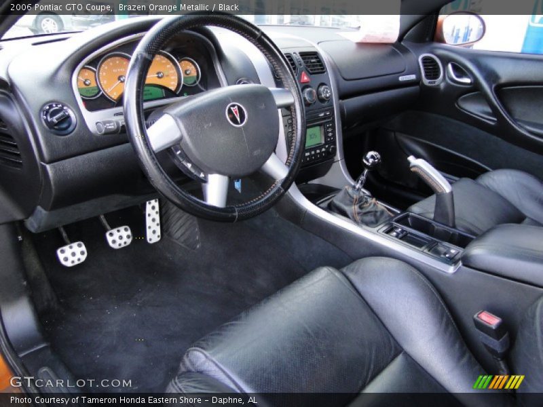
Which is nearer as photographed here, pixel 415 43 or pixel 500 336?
pixel 500 336

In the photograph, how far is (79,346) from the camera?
1.53m

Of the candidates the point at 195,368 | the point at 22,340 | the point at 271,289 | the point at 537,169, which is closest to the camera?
the point at 195,368

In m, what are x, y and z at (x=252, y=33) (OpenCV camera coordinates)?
(-0.05, -0.42, 1.12)

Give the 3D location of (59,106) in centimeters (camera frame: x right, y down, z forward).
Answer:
(-52, -24, 111)

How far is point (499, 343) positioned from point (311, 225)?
753 millimetres

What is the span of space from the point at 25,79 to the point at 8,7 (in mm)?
249

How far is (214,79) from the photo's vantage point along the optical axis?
4.52 ft

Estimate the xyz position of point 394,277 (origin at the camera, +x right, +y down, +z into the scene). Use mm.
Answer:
(317, 191, 1170)

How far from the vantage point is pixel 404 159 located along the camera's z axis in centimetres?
248

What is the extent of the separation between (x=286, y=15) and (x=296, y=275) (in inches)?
51.5

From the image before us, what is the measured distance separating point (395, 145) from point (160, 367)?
5.64ft

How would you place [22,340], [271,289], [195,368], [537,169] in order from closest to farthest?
[195,368]
[22,340]
[271,289]
[537,169]

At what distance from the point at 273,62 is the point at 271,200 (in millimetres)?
386

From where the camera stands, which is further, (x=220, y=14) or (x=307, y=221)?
(x=307, y=221)

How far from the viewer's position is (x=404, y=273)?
1.18 metres

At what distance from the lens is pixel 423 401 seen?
0.98m

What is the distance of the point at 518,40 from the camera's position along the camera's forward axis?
9.85 feet

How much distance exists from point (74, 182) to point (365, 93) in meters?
1.39

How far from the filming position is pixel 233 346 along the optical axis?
38.6 inches

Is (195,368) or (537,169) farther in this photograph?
(537,169)

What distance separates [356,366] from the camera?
100cm

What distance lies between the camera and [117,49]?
1183 millimetres
